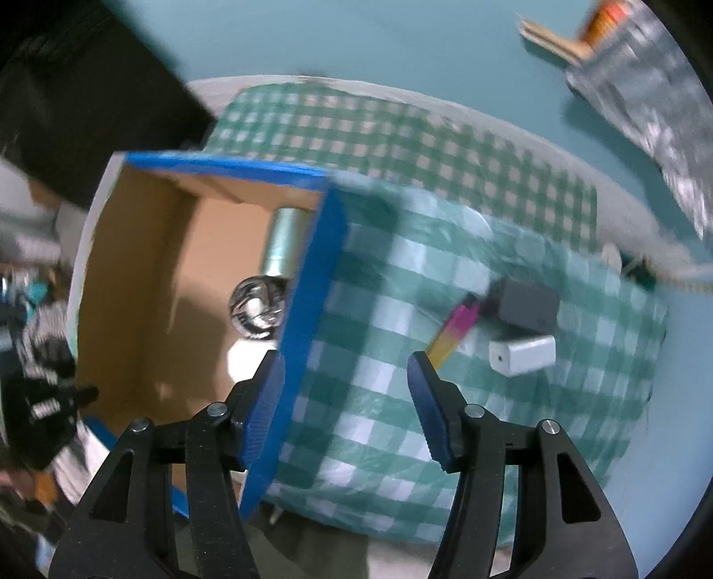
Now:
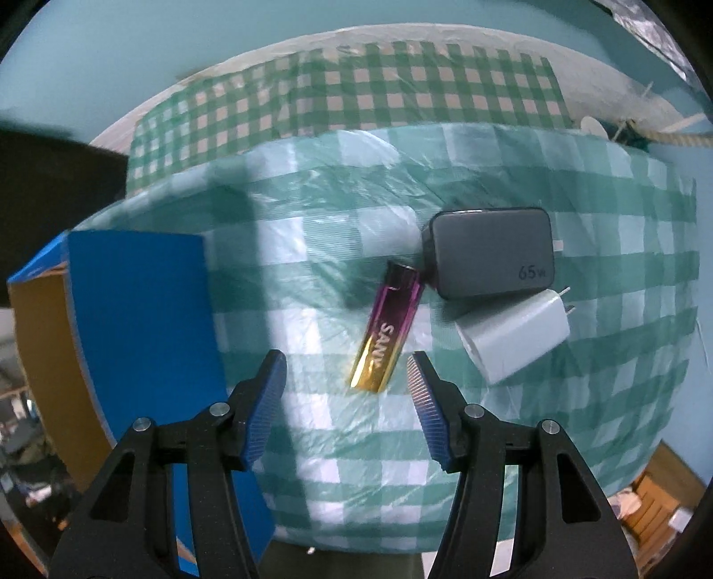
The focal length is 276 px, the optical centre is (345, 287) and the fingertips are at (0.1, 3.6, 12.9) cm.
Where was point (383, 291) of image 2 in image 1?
[459, 309]
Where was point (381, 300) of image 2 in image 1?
[456, 315]
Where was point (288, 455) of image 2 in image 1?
[336, 409]
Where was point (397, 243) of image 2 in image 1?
[475, 284]
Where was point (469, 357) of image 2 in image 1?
[489, 368]
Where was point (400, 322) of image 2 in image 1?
[463, 331]
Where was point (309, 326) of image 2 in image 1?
[405, 314]
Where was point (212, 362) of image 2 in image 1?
[312, 315]
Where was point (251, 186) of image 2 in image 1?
[400, 211]
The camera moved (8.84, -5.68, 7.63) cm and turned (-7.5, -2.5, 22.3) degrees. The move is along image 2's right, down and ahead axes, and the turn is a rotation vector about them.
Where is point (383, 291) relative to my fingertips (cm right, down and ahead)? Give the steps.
In image 1: (459, 309)
Lens distortion: too large to triangulate
Estimated depth ≈ 15.4 cm
Right of the camera = (x − centre x) × depth / focal length = (383 − 345) × 15.4 / 276 = 2.1 cm
Down from the camera = (y − centre y) × depth / focal length = (291 − 287) × 15.4 / 276 = 0.2 cm
Offset = (right, down, depth) − fingertips = (2.1, 0.2, 15.4) − (0.1, 3.6, 12.9) = (2.0, -3.4, 2.5) cm
Between the fingers? no
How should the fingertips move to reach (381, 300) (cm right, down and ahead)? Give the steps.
In image 1: (456, 315)
Lens distortion: too large to triangulate
Estimated depth ≈ 15.5 cm
Right of the camera = (x − centre x) × depth / focal length = (381 − 345) × 15.5 / 276 = 2.0 cm
Down from the camera = (y − centre y) × depth / focal length = (300 − 287) × 15.5 / 276 = 0.7 cm
Offset = (right, down, depth) − fingertips = (2.0, 0.7, 15.5) − (0.1, 3.6, 12.9) = (1.9, -2.9, 2.6) cm
Between the fingers? no
